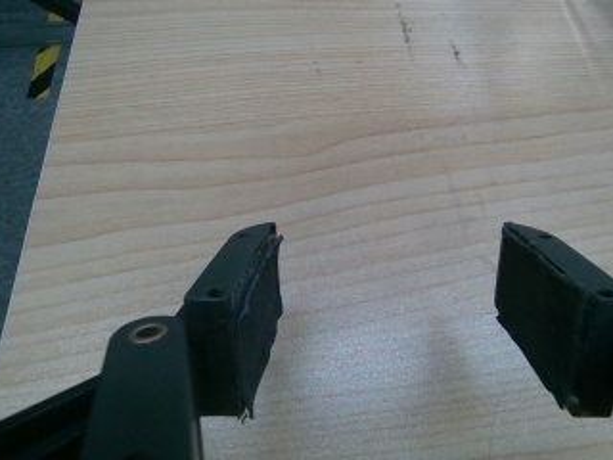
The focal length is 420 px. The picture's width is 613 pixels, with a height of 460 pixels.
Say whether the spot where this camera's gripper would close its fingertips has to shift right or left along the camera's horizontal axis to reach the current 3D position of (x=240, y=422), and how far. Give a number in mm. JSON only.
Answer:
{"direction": "left", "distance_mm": 39}

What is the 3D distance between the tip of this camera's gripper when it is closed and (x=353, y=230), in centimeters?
3.5

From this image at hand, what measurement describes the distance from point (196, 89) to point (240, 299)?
13.5 centimetres

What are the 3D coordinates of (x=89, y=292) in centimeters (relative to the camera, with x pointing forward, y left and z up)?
(14.0, 6.9, -2.0)

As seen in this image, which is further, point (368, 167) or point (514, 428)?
point (368, 167)

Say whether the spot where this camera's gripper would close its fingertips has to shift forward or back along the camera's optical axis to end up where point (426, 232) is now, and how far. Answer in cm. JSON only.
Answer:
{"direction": "forward", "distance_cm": 3.2}

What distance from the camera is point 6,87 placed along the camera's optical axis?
1133mm

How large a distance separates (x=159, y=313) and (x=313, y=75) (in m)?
0.12

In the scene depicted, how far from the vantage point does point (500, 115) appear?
0.555ft

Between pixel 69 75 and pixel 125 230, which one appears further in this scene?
pixel 69 75

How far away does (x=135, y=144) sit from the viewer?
17.0cm

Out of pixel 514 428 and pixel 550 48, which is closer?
pixel 514 428

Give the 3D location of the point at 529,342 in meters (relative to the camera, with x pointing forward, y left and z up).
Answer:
(0.083, -0.047, -0.024)

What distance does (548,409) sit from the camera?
0.11m

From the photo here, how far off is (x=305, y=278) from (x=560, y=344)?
81 mm

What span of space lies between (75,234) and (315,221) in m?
0.08

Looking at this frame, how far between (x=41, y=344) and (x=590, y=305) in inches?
5.72

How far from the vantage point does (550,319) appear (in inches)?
2.96

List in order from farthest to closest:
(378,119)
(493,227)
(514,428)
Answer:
(378,119) > (493,227) > (514,428)

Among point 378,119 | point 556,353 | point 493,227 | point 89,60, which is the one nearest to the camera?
point 556,353

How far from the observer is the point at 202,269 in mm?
142

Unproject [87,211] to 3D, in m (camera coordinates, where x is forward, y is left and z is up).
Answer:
(0.155, 0.077, 0.006)

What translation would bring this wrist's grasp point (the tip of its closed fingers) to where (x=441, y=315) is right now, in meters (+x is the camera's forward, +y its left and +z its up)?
(0.017, -0.023, -0.020)

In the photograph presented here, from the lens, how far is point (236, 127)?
0.17 meters

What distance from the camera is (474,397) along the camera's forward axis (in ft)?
0.38

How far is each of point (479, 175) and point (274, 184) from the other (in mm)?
79

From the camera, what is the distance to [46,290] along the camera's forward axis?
0.461ft
